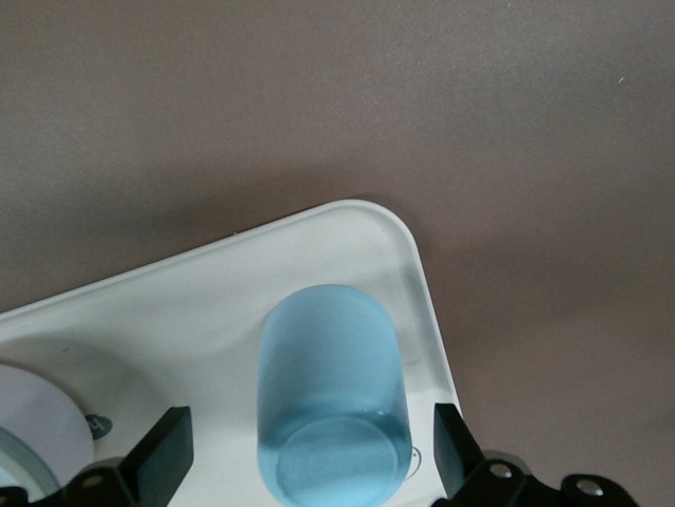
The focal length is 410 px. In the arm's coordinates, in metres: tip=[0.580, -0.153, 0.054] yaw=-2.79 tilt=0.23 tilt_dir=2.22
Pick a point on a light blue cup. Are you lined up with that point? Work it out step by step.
Light blue cup: pixel (333, 428)
Going straight down, the gripper lands at: (315, 412)
Error right in the picture ≈ 0.007 m
Error up in the picture ≈ 0.013 m (as if seen from straight overhead; perspective puts the point's pixel below the landing spot)
Picture right, in the arm's axes = (cos(yaw), sin(yaw)) = (cos(-2.79), sin(-2.79)) = (-0.939, -0.344)
Picture up, in the arm's axes = (-sin(yaw), cos(yaw)) = (0.344, -0.939)
Move = error right × picture right + error up × picture up = 0.007 × (-0.939, -0.344) + 0.013 × (0.344, -0.939) = (-0.002, -0.015) m
Target = tip + move = (0.580, -0.153) + (-0.002, -0.015) = (0.578, -0.168) m
Distance to move = √((-0.002)² + (-0.015)²) = 0.015 m
Lined up (within 0.02 m)? 0.015 < 0.02, so yes
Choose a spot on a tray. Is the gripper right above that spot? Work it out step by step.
Tray: pixel (141, 342)
Going straight down, the gripper lands at: (315, 412)
Error right in the picture ≈ -0.089 m
Error up in the picture ≈ 0.004 m
Picture right, in the arm's axes = (cos(yaw), sin(yaw)) = (cos(-2.79), sin(-2.79)) = (-0.939, -0.344)
Picture up, in the arm's axes = (-sin(yaw), cos(yaw)) = (0.344, -0.939)
Move = error right × picture right + error up × picture up = -0.089 × (-0.939, -0.344) + 0.004 × (0.344, -0.939) = (0.085, 0.027) m
Target = tip + move = (0.580, -0.153) + (0.085, 0.027) = (0.665, -0.126) m
Distance to move = √(0.085² + 0.027²) = 0.089 m
Lined up (within 0.02 m)? 0.089 ≥ 0.02, so no
